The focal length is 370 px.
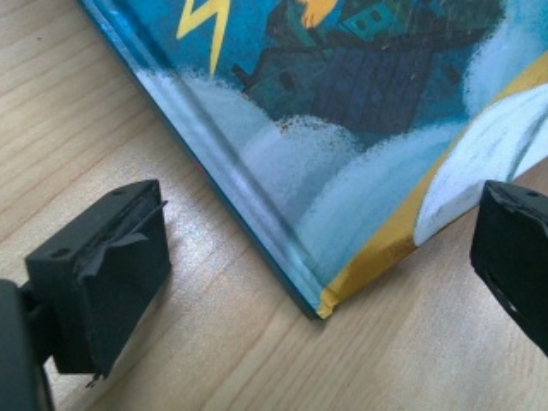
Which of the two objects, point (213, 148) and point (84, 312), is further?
point (213, 148)

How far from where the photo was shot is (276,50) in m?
0.102

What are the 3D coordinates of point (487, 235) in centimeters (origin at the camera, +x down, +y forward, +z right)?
(0.7, 8.6, 5.1)

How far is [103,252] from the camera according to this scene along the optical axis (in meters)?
0.068

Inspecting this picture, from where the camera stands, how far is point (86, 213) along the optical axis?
77 mm

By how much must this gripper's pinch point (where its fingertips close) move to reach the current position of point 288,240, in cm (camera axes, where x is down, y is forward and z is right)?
(1.4, -0.9, -0.7)

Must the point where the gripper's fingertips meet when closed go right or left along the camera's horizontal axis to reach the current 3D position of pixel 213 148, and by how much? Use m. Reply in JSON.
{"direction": "left", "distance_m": 0.028}

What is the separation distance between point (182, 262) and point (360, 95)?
0.067 meters

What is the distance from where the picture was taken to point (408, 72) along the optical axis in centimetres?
9.6

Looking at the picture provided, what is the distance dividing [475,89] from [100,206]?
102mm

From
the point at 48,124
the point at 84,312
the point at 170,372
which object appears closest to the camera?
the point at 84,312

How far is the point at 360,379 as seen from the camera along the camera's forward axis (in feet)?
0.321

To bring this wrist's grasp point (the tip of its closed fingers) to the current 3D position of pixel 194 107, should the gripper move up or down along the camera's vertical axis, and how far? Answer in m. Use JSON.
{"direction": "up", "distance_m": 0.023}

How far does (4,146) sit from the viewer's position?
11.2cm

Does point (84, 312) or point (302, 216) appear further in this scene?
point (302, 216)

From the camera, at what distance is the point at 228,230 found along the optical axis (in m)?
0.109

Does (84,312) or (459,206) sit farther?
(459,206)

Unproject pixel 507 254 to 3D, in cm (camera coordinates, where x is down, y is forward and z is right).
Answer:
(1.1, 7.9, 5.2)

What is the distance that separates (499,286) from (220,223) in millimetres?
75

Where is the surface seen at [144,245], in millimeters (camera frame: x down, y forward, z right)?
(9, 81, -28)

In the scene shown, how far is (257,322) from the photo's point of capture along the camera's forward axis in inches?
3.97

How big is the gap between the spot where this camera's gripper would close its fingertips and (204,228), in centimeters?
3.3

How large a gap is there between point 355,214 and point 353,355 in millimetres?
39

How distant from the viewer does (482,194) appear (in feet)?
0.294

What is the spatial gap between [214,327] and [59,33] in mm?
113

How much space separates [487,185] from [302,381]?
6.8 centimetres

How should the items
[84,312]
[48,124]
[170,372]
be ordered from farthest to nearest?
[48,124], [170,372], [84,312]
